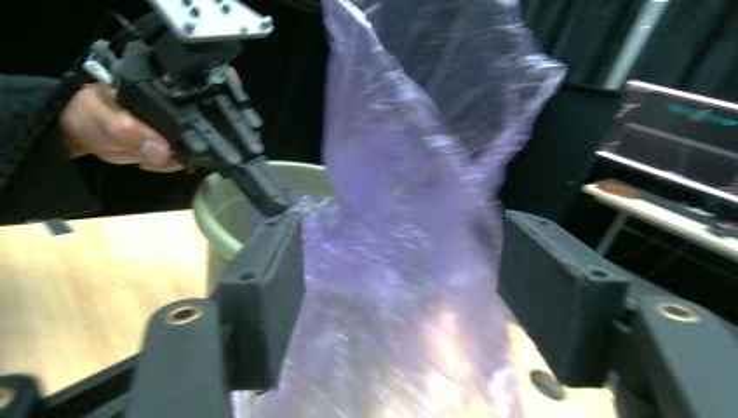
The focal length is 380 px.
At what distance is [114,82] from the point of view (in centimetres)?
23.3

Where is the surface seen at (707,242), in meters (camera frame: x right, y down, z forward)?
(1.153, 0.115, 1.277)

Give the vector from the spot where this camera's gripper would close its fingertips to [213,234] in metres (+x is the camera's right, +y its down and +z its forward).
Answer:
(-0.102, 0.009, 0.116)

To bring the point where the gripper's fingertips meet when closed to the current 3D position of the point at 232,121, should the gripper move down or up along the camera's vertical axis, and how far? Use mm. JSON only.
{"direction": "up", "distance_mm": 68}

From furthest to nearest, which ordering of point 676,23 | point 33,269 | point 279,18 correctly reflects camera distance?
point 676,23, point 279,18, point 33,269

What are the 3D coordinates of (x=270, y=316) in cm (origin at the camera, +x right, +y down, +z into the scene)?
(-1.8, 2.0, 7.0)

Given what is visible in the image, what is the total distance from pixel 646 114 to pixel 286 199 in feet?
6.374

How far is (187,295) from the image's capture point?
452 millimetres

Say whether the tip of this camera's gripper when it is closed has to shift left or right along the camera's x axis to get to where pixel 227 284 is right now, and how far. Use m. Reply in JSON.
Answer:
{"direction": "left", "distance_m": 0.034}

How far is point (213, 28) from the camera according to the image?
0.216 meters

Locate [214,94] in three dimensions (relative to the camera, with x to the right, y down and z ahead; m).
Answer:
(-0.106, -0.079, 0.261)

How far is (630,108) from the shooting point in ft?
5.525

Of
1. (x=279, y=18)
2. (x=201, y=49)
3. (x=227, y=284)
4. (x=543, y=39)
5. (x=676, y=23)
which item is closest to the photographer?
(x=227, y=284)

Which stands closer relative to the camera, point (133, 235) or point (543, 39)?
point (133, 235)

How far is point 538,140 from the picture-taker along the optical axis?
1938mm

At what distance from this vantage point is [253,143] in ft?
0.861

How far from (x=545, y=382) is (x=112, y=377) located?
55.5cm

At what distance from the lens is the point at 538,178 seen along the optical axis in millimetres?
1885

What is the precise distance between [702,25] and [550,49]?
0.621m

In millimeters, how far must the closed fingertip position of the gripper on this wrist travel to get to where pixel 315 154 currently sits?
1690

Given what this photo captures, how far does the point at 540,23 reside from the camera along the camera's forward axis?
6.811ft

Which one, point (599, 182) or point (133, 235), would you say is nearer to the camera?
point (133, 235)

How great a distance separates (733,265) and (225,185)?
2.153 meters

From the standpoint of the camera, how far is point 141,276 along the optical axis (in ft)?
1.510

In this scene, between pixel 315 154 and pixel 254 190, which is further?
pixel 315 154

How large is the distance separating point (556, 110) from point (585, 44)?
0.437m
